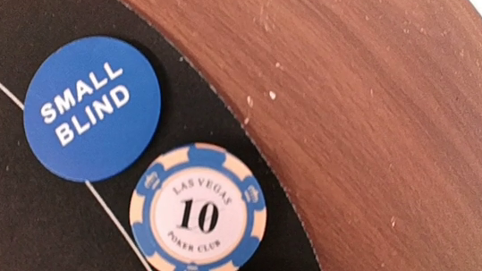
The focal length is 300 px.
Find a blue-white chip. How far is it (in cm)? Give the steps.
Position in the image: (198, 210)
Opposite edges: (149, 262), (246, 165)
Span in the image = sqrt((246 - 149)**2 + (262 - 165)**2) = 137 px
Physical span ~ 4.1 cm
Distance from the camera = focal length * physical span / span in the image = 300 * 4.1 / 137 = 9.0 cm
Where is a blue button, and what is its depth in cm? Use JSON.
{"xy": [92, 107], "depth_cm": 8.8}
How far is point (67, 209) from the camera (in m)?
0.090
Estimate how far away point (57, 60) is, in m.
0.087
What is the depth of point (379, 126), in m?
0.110
